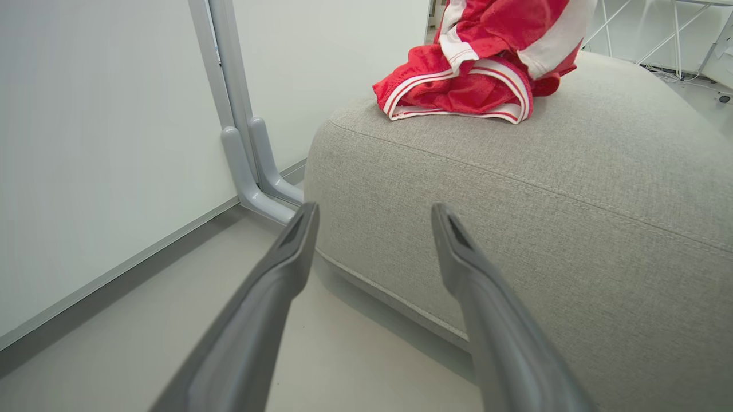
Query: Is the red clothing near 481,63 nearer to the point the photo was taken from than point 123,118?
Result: yep
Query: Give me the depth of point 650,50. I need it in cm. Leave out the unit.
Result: 255
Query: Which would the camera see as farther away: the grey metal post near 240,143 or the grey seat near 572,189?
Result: grey metal post
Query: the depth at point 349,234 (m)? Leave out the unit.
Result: 0.39
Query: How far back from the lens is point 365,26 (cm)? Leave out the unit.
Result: 84
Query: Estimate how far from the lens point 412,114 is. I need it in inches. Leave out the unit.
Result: 13
